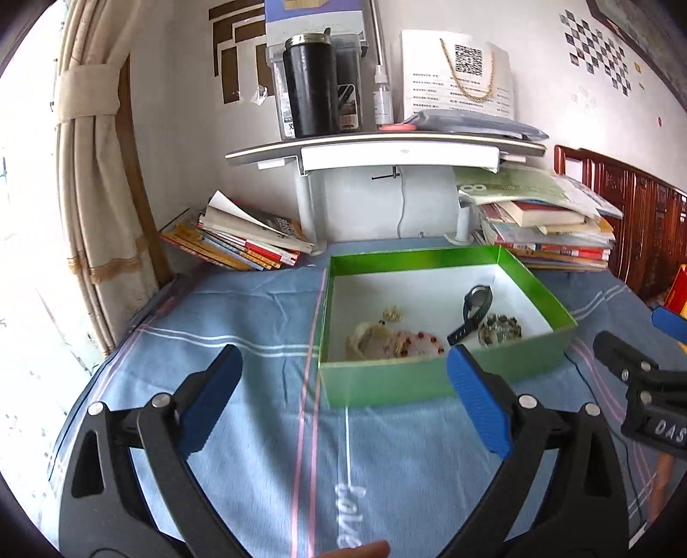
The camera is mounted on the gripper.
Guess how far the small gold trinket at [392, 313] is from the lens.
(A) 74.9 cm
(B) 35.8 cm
B
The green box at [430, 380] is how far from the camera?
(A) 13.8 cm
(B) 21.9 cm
B
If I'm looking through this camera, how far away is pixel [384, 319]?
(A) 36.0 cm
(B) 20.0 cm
A
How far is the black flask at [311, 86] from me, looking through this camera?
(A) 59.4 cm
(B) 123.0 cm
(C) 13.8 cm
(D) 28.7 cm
D
